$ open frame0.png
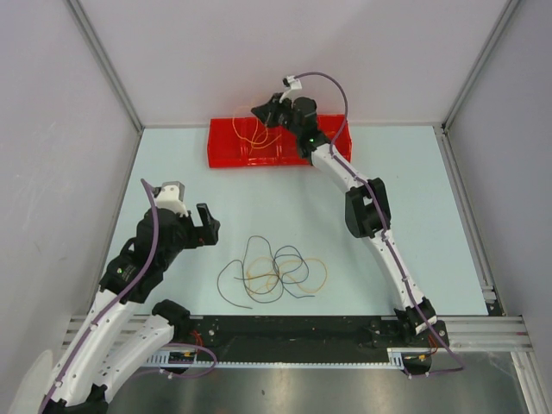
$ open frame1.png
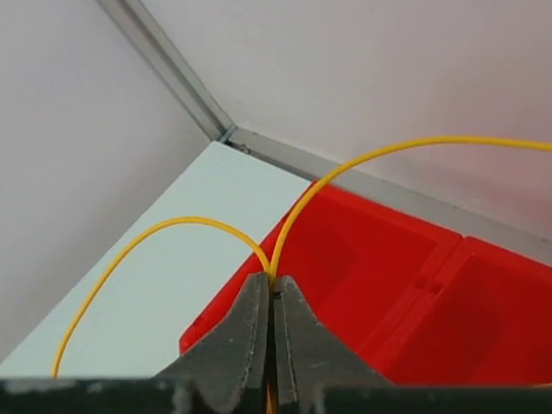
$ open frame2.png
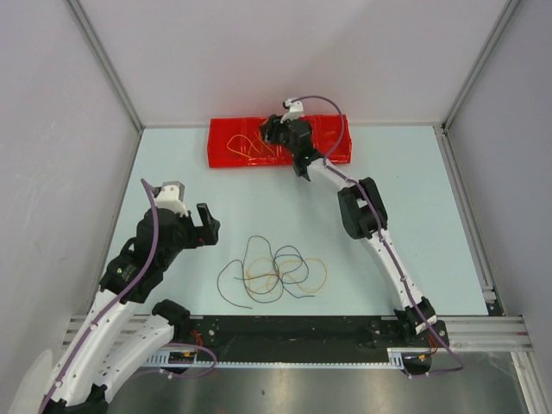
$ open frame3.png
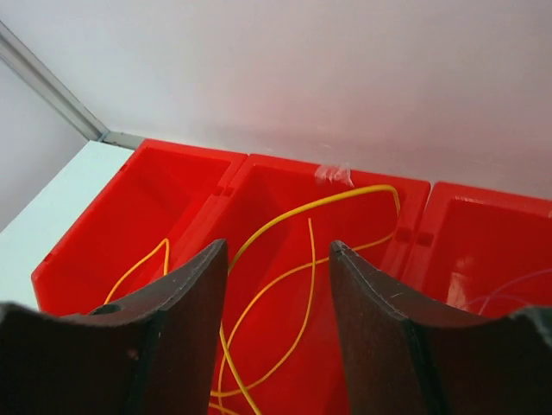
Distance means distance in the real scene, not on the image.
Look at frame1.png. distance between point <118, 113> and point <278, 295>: 54 cm
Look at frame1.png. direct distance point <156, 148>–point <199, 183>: 9 cm
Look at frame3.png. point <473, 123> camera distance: 20 cm
